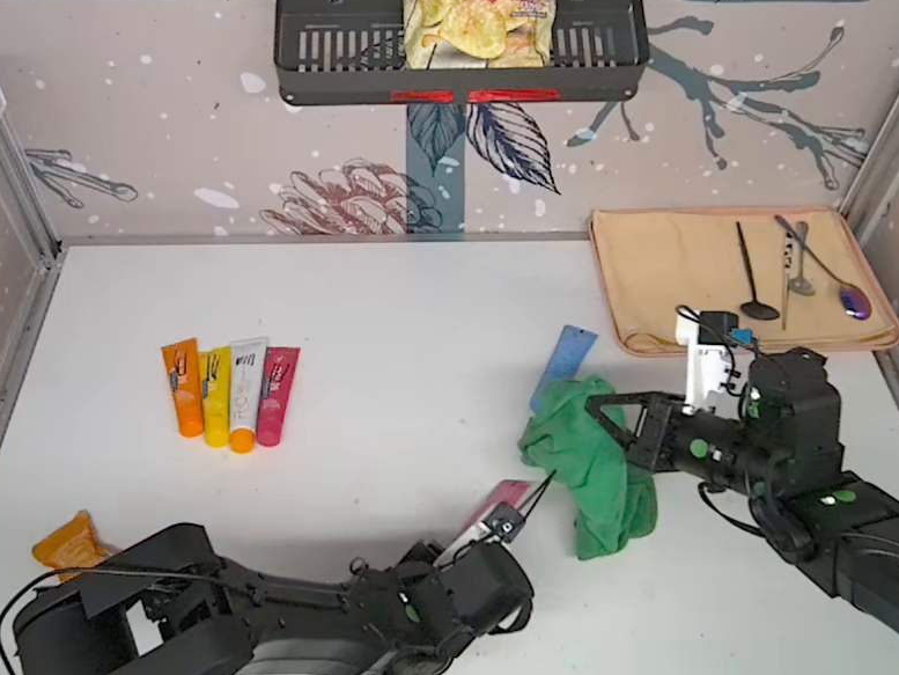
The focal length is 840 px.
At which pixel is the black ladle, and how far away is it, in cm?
(757, 309), 114.2 cm
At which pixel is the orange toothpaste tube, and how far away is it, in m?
(183, 360), 1.087 m
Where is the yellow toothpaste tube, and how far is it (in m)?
(215, 365), 1.082 m
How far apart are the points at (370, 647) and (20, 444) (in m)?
0.63
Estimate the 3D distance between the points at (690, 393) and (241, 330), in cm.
61.2
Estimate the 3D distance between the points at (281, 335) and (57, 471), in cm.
32.0
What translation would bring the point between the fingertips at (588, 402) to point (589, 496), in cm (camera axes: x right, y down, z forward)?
0.1, 9.1, 0.0
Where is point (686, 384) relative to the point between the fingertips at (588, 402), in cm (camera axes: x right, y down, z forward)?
6.9, -2.4, -8.0
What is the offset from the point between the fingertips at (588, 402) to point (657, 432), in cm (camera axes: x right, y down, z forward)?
3.7, 1.5, -10.1
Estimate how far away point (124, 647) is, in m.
0.48
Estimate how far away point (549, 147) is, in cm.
119.5
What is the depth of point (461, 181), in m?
1.23
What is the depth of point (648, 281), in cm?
117.2
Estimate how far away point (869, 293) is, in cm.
115.3
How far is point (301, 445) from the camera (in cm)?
100.5
